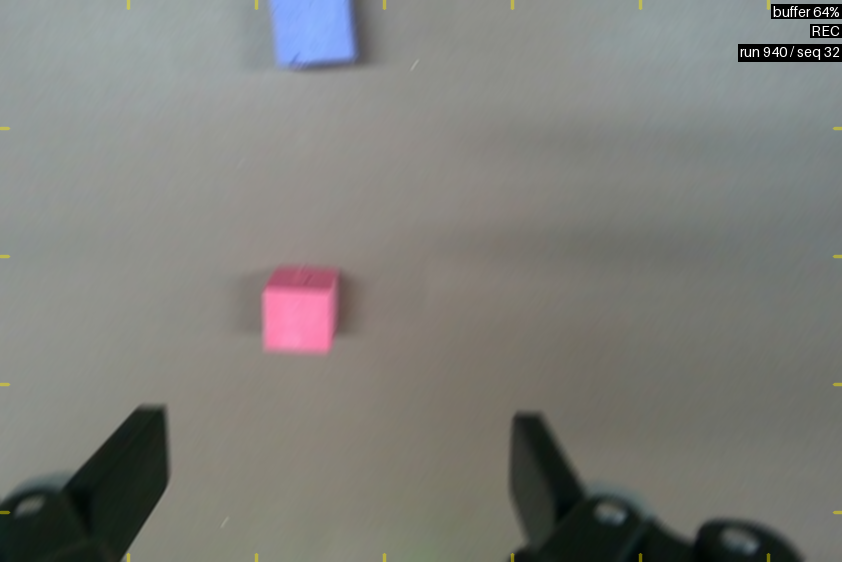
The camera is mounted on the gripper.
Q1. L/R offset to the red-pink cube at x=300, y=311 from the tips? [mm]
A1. 58 mm left

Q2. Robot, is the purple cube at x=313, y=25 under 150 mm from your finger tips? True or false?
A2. False

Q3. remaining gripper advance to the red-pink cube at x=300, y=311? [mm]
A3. Approximately 354 mm

